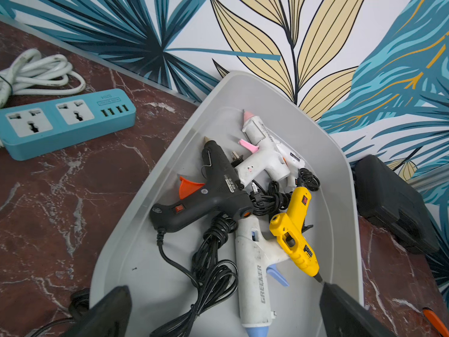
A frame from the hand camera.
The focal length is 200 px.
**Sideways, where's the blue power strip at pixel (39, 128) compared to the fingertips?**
226mm left, approximately.

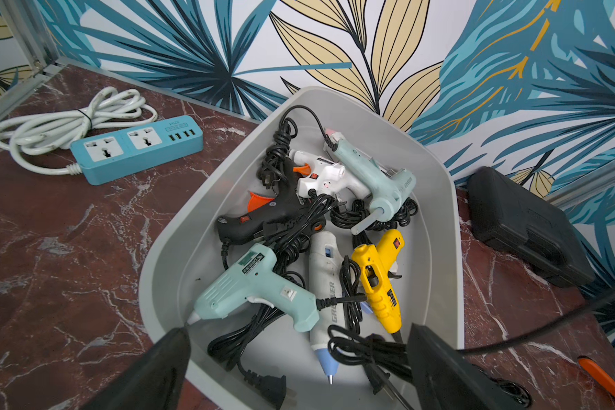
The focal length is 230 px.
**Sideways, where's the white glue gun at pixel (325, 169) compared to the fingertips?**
42mm right, approximately.

